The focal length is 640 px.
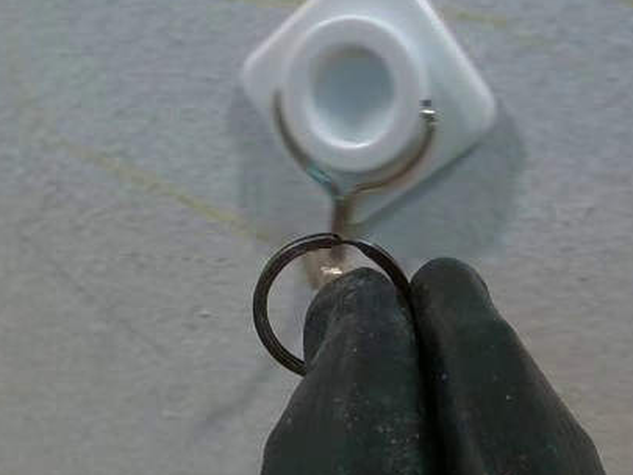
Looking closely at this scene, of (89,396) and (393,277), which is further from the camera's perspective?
(89,396)

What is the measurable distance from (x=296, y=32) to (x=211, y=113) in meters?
0.03

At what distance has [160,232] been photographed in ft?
0.51

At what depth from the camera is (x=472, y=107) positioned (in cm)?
11.6

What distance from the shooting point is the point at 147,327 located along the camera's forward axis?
0.540 ft

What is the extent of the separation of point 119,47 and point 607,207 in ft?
0.36

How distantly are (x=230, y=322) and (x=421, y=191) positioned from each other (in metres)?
0.06

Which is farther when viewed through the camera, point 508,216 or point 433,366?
point 508,216

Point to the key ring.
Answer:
(263, 305)

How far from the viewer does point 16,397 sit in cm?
19.1

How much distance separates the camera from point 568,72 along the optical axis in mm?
111

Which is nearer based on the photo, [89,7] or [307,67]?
[307,67]

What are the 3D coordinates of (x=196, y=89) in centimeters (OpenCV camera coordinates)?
(-2.6, -3.2, 14.3)

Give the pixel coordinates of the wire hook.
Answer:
(343,211)

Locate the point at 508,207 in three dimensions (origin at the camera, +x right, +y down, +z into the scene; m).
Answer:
(0.038, -0.006, 0.121)

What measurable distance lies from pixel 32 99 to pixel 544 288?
13.1 cm

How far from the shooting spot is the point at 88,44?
5.99 inches

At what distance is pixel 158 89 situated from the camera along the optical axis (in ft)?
0.48

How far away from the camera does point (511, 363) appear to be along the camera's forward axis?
2.68 inches
